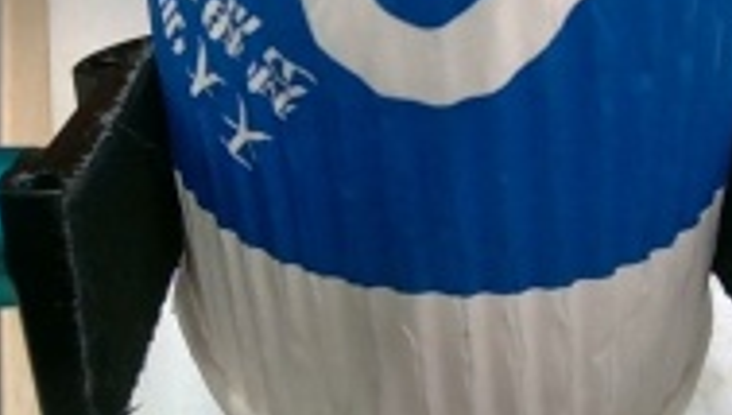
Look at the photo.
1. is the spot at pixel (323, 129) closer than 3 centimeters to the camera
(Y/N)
N
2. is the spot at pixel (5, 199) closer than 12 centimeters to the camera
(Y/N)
Y
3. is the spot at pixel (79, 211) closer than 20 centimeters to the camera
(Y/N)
Y
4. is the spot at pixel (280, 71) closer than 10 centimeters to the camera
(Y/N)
Y
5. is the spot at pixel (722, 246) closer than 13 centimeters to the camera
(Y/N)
Y
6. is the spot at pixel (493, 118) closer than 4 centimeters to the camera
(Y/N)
N
